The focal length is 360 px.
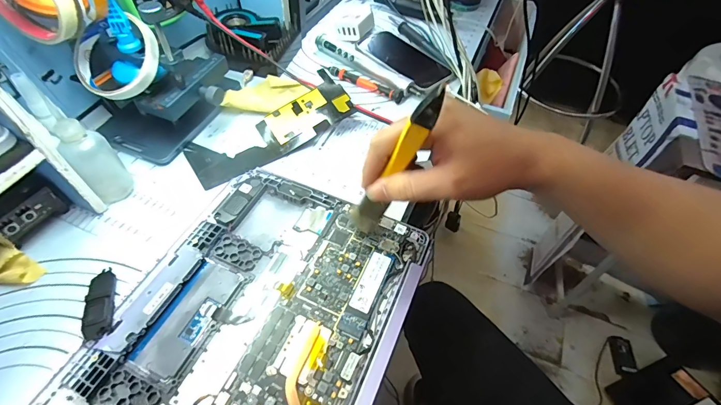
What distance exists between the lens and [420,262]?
33.9cm

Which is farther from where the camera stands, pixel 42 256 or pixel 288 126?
pixel 288 126

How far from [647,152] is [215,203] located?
2.535 ft

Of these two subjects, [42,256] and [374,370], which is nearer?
[374,370]

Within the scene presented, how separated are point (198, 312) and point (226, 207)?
0.342 ft

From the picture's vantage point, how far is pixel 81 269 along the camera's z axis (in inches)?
12.62

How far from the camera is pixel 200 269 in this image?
323mm

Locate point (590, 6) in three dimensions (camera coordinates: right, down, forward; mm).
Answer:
(768, -654, 1195)

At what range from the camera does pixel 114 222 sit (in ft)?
1.152

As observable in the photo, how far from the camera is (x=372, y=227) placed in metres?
0.338

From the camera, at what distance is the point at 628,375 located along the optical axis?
3.151 feet

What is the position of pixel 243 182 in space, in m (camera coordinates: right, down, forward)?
(-0.124, -0.021, 0.379)

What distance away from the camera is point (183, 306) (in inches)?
11.96

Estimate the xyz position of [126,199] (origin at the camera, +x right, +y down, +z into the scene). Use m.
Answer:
(-0.241, -0.003, 0.369)

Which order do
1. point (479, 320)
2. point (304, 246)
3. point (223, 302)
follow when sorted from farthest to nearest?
point (479, 320), point (304, 246), point (223, 302)

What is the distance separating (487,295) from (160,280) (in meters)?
0.977

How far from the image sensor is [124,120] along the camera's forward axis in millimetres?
424

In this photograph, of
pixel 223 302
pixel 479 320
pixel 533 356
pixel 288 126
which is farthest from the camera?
pixel 533 356

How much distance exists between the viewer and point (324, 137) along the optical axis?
1.435 ft

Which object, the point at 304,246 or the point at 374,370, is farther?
the point at 304,246

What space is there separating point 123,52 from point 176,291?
0.240 m

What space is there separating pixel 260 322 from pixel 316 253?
0.251ft

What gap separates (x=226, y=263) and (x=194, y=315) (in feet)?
0.167
